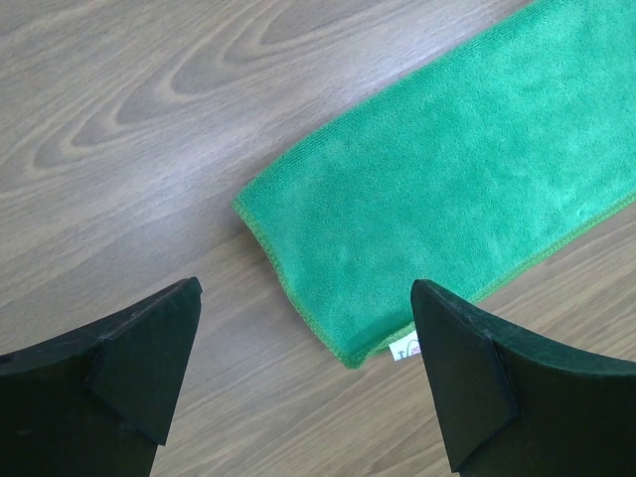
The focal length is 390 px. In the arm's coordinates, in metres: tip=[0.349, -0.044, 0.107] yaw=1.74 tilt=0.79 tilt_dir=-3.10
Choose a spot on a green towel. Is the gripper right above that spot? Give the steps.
Green towel: at (467, 168)
Going straight down, the gripper lands at: (292, 255)
Offset right in the picture ≈ 0.112 m
Offset up in the picture ≈ 0.052 m
Picture right, in the arm's axes = (cos(yaw), sin(yaw)) = (cos(1.74), sin(1.74)) = (-0.168, 0.986)
Picture up, in the arm's axes = (-sin(yaw), cos(yaw)) = (-0.986, -0.168)
Move = offset right × picture right + offset up × picture up = 0.112 × (-0.168, 0.986) + 0.052 × (-0.986, -0.168) = (-0.070, 0.102) m
Target = tip + move = (0.349, -0.044) + (-0.070, 0.102) = (0.279, 0.058) m
Distance to move = √((-0.070)² + 0.102²) = 0.124 m
Lined up (within 0.02 m)? 0.124 ≥ 0.02, so no
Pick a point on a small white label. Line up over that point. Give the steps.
Small white label: at (404, 349)
Going straight down, the gripper lands at: (292, 255)
Offset right in the picture ≈ 0.070 m
Offset up in the picture ≈ -0.061 m
Picture right, in the arm's axes = (cos(yaw), sin(yaw)) = (cos(1.74), sin(1.74)) = (-0.168, 0.986)
Picture up, in the arm's axes = (-sin(yaw), cos(yaw)) = (-0.986, -0.168)
Move = offset right × picture right + offset up × picture up = 0.070 × (-0.168, 0.986) + (-0.061) × (-0.986, -0.168) = (0.048, 0.079) m
Target = tip + move = (0.349, -0.044) + (0.048, 0.079) = (0.397, 0.035) m
Distance to move = √(0.048² + 0.079²) = 0.092 m
Lined up before moving (within 0.02 m)? 0.092 ≥ 0.02, so no
